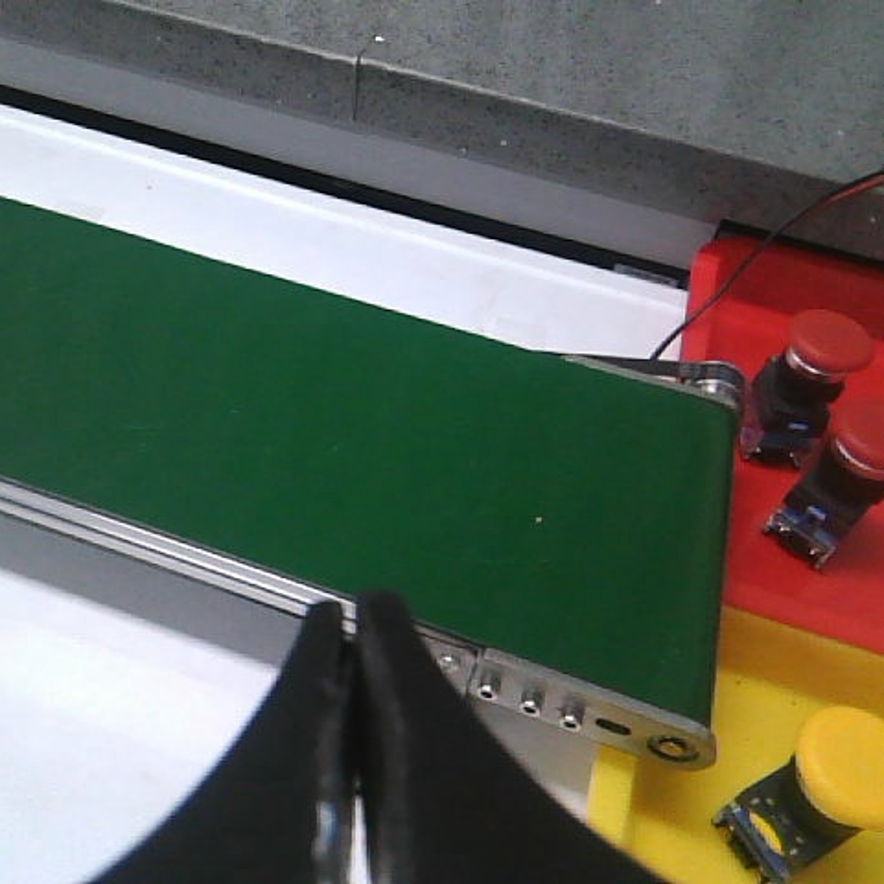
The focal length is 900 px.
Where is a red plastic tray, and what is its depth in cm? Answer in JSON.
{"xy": [873, 599], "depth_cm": 41.2}
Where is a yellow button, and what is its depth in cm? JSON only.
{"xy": [857, 765], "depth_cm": 28.3}
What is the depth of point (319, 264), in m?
0.544
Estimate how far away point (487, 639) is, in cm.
31.0
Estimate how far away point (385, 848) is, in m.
0.072
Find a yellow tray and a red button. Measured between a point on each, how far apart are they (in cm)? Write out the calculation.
Yellow tray: pixel (783, 673), depth ≈ 37.7 cm
Red button: pixel (827, 339), depth ≈ 41.3 cm
Difference in the image plane ≈ 14.5 cm
Depth difference = 41.3 − 37.7 = 3.6 cm
Total distance = √(difference in the image plane² + depth difference²) = √(14.5² + 3.6²) = 14.9 cm
